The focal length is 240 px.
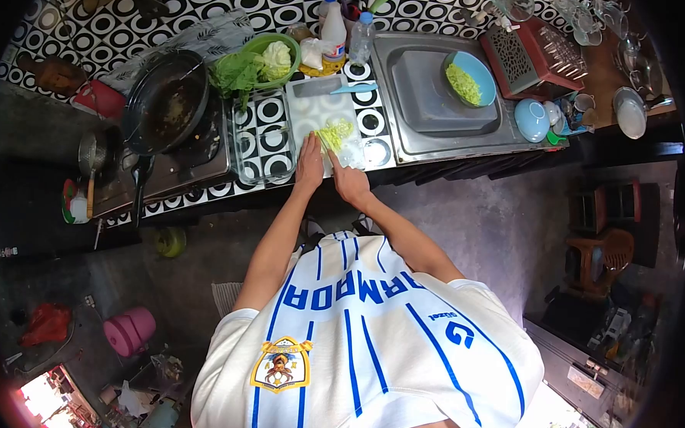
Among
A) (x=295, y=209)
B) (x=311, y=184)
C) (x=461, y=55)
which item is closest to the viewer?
(x=295, y=209)

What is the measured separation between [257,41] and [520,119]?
1.02m

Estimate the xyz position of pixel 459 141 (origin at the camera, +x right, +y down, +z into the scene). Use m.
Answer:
(0.403, -0.244, 0.714)

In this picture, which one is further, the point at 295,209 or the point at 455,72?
the point at 455,72

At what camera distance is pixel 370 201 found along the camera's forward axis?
55.8 centimetres

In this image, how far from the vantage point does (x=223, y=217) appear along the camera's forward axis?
140.6 cm

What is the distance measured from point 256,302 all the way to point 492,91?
0.88 m

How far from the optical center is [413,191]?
5.112ft

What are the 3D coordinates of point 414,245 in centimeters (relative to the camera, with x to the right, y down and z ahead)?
(14.6, 6.4, 46.3)

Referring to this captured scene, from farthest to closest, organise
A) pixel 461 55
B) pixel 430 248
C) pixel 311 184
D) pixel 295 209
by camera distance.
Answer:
1. pixel 461 55
2. pixel 311 184
3. pixel 295 209
4. pixel 430 248

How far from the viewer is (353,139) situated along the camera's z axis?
0.69 meters

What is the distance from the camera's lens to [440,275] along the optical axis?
39.7 cm

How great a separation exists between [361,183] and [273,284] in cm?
34.8

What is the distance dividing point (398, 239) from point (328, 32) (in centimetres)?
57.7

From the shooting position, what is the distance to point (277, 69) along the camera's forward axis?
0.55m

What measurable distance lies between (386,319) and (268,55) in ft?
2.51

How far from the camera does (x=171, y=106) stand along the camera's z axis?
50.9cm

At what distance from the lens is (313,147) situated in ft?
2.10

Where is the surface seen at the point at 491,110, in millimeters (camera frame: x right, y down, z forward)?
(548, -370, 675)

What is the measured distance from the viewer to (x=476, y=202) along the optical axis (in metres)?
1.60

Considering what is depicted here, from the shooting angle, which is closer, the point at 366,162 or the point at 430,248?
the point at 430,248

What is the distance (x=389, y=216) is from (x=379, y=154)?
0.27m
